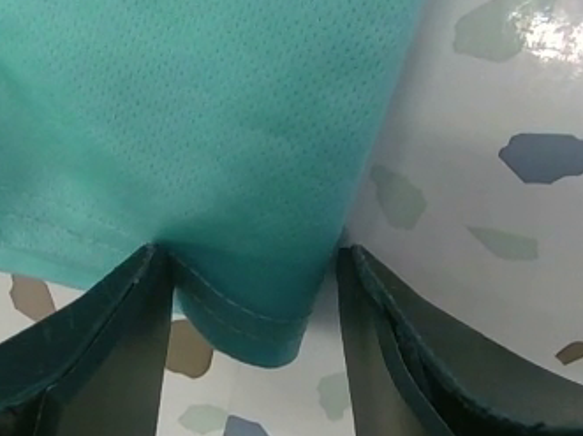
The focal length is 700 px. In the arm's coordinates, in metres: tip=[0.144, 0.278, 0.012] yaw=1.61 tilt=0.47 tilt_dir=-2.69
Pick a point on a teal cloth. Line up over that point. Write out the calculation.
Teal cloth: pixel (36, 11)
Spot straight below the gripper: (252, 262)
Error right in the picture ≈ -0.040 m
Error up in the picture ≈ 0.054 m
Picture right, in the arm's axes = (cos(yaw), sin(yaw)) = (cos(1.61), sin(1.61)) = (-0.039, 0.999)
Picture up, in the arm's axes = (-sin(yaw), cos(yaw)) = (-0.999, -0.039)
Move = error right · picture right + error up · picture up = -0.040 · (-0.039, 0.999) + 0.054 · (-0.999, -0.039) = (-0.052, -0.042) m
Target = tip + move = (0.144, 0.278) + (-0.052, -0.042) = (0.092, 0.236) m
Distance to move = √((-0.052)² + (-0.042)²) = 0.067 m
Lined up already (within 0.02 m)? 0.067 ≥ 0.02, so no
